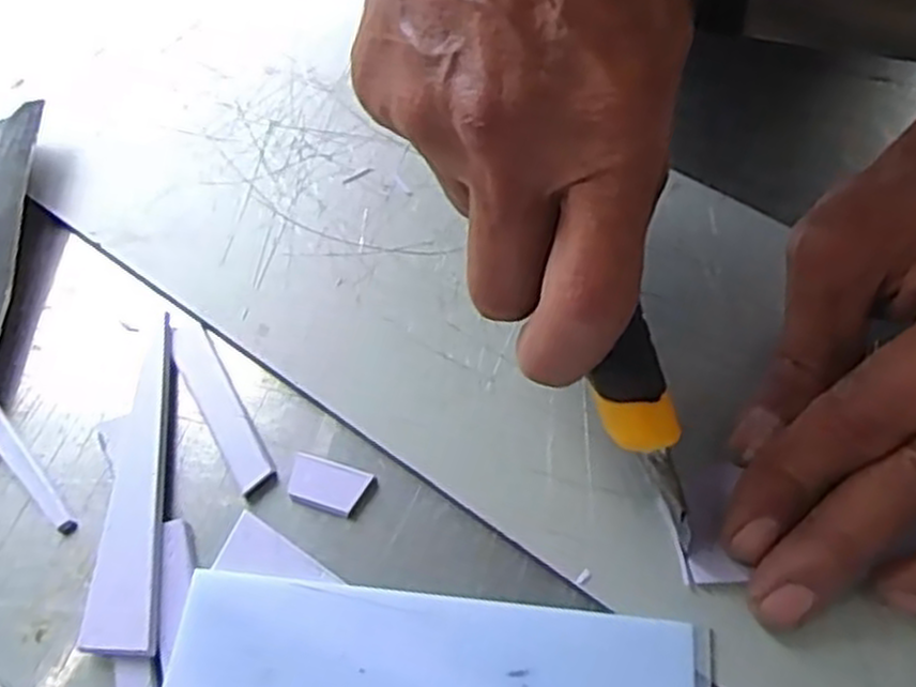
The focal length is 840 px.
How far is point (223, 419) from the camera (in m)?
0.255
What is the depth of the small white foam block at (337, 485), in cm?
24.2
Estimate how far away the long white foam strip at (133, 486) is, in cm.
24.5
